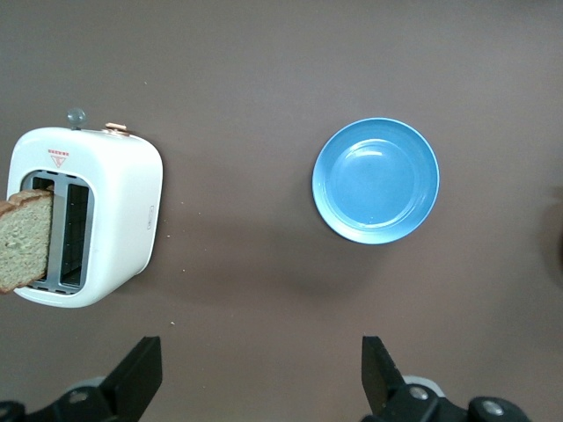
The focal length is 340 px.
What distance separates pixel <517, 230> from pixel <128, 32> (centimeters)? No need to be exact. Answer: About 71 cm
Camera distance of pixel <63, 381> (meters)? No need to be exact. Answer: About 0.62 m
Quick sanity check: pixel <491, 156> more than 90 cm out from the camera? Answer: No
